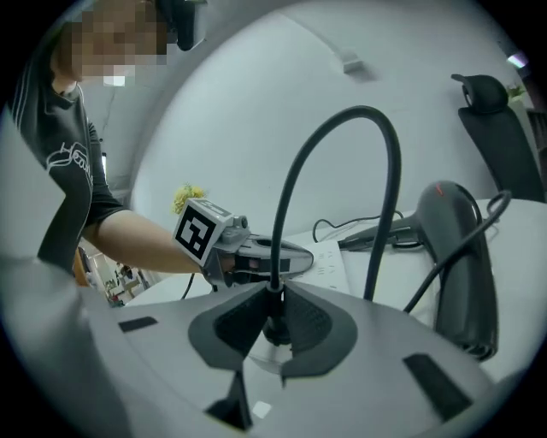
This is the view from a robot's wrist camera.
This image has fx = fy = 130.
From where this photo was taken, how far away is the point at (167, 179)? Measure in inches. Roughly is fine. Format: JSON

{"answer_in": 37}

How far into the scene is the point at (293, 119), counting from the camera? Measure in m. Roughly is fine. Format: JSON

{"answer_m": 0.44}

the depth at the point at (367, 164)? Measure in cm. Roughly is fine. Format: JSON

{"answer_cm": 38}

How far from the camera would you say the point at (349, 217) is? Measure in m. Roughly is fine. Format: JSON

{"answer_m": 0.44}

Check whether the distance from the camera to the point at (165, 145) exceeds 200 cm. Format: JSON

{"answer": false}

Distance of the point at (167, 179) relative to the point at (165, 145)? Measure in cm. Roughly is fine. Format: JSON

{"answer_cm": 35}

